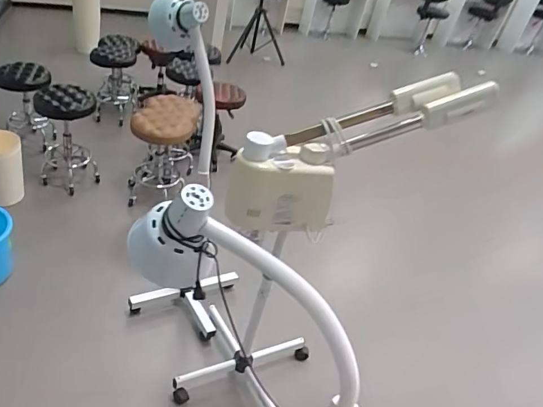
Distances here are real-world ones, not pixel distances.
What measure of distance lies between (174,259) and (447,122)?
730mm

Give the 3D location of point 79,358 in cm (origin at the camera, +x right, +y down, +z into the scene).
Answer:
(-74.5, 61.0, 161.6)

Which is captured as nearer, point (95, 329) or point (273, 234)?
point (273, 234)

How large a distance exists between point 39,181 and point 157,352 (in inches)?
50.59

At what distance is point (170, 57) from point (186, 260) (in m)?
1.858

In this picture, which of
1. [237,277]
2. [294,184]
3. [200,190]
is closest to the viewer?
[200,190]

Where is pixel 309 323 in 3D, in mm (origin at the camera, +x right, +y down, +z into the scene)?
(140, 469, 1783)

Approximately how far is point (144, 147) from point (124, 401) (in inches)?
60.05

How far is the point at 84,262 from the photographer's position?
6.138ft

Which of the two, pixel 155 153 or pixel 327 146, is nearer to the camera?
pixel 327 146

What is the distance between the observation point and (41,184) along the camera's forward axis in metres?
2.321

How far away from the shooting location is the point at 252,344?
175.3cm

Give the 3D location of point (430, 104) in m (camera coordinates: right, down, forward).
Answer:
(0.348, -0.222, 1.129)

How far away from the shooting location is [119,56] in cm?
248.7

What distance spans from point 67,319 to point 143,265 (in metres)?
1.082

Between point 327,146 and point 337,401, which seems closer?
point 337,401

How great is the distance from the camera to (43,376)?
152.8cm

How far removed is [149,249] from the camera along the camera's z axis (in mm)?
836

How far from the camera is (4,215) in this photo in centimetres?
165.4

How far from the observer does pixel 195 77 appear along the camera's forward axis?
2473 millimetres

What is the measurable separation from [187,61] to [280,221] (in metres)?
1.476

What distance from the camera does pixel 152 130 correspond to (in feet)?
6.762

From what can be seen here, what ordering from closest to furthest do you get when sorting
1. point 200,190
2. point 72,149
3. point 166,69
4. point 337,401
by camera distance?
point 200,190 → point 337,401 → point 72,149 → point 166,69
